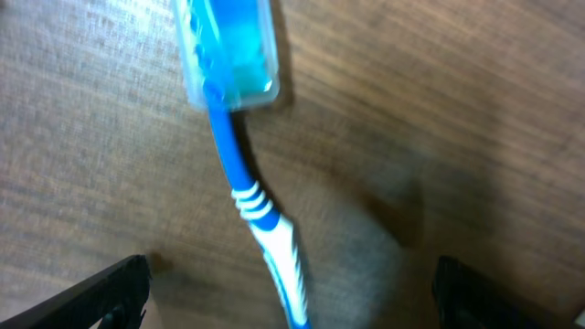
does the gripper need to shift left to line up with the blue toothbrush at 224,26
yes
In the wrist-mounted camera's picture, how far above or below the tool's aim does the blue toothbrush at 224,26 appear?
up: 0.071 meters
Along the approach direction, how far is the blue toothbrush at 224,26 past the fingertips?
0.012 meters
